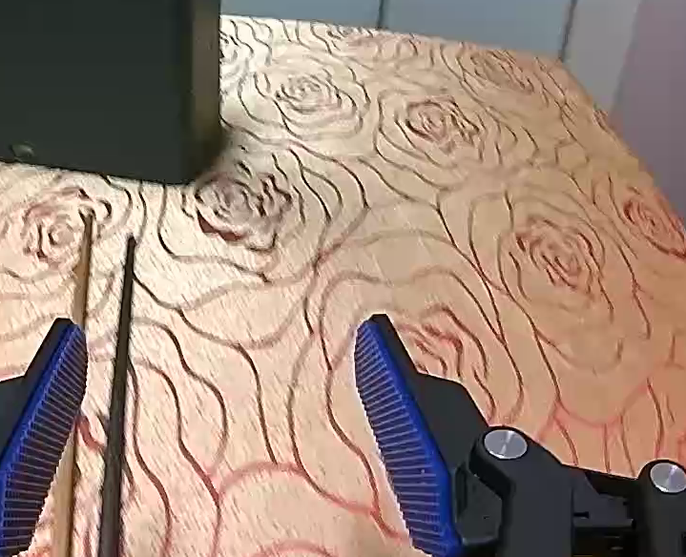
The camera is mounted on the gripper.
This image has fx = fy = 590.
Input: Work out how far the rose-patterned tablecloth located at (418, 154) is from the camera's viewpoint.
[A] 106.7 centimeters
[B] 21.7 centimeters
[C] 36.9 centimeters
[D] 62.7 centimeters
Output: [C] 36.9 centimeters
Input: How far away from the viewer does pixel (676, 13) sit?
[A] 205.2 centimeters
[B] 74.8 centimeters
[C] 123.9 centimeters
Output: [B] 74.8 centimeters
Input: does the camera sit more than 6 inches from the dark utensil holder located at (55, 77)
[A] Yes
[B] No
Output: [A] Yes
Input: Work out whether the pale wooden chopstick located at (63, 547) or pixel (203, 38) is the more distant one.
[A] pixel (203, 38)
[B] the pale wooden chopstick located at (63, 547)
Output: [A] pixel (203, 38)
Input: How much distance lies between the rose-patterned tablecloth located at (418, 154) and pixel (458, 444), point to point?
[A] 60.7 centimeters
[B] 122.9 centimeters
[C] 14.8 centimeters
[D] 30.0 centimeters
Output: [D] 30.0 centimeters
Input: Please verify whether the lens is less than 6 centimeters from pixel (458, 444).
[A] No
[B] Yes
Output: [A] No
